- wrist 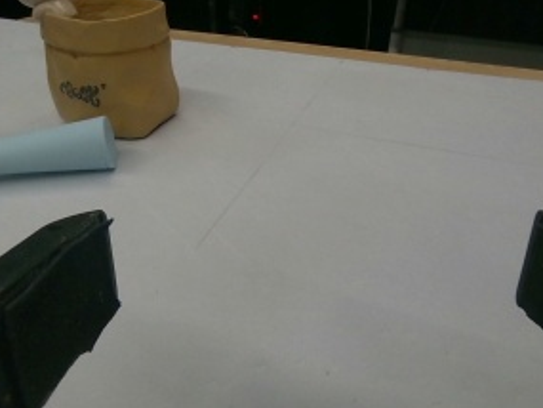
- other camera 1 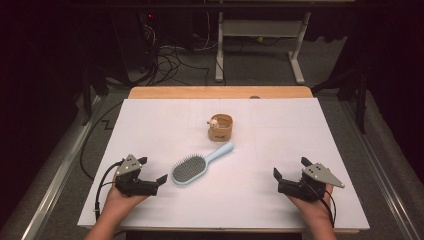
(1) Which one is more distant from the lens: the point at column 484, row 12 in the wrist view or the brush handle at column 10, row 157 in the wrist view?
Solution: The point at column 484, row 12 in the wrist view
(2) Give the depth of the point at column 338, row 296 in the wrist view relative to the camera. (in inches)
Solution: 6.7 inches
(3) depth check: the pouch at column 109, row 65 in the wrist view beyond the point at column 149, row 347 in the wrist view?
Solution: Yes
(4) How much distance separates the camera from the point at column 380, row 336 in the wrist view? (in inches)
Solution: 6.1 inches
